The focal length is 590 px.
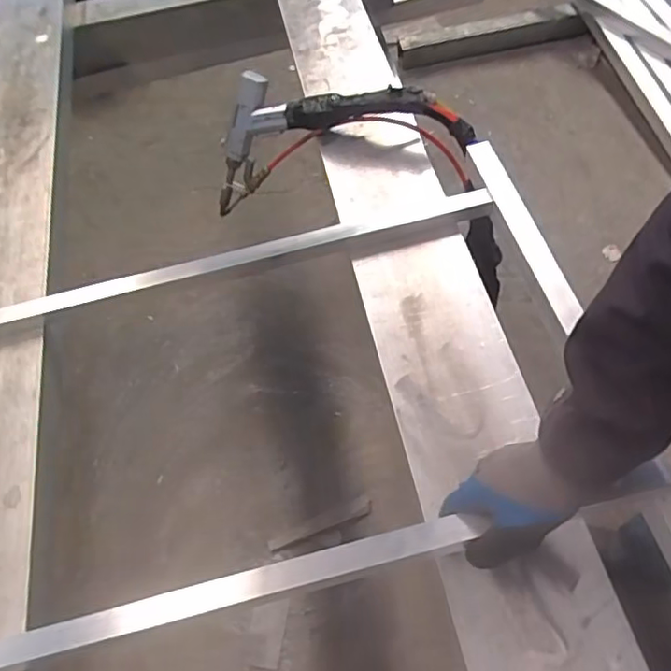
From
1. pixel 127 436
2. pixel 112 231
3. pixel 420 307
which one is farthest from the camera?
pixel 112 231

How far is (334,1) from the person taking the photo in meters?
1.122

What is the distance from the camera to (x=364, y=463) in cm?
140.4

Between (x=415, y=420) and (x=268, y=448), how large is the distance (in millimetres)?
860

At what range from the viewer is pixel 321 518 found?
1331 mm

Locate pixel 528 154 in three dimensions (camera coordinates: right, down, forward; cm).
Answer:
(64.4, -60.3, 195.8)

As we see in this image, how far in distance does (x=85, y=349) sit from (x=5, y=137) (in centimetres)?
71.9

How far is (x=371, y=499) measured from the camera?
1.343 m

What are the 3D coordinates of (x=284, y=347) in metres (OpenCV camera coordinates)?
(-0.140, 0.032, 1.613)

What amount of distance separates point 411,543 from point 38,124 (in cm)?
95.6

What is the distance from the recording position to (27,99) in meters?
1.082

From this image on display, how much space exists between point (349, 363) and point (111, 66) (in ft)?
2.956

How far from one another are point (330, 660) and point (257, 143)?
3.282 ft

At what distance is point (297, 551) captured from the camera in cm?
129.1

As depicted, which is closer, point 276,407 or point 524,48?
point 276,407

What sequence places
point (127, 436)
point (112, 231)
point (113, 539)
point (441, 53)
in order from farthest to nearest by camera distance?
point (441, 53) → point (112, 231) → point (127, 436) → point (113, 539)

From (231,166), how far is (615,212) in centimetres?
130.3

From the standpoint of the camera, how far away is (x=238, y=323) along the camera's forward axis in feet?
5.679

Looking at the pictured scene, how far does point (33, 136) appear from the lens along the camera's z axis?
1012 mm

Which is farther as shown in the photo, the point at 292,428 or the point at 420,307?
the point at 292,428

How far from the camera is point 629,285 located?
417mm

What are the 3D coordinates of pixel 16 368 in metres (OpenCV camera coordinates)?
(-0.406, 0.042, 0.746)

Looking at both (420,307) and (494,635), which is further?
(420,307)
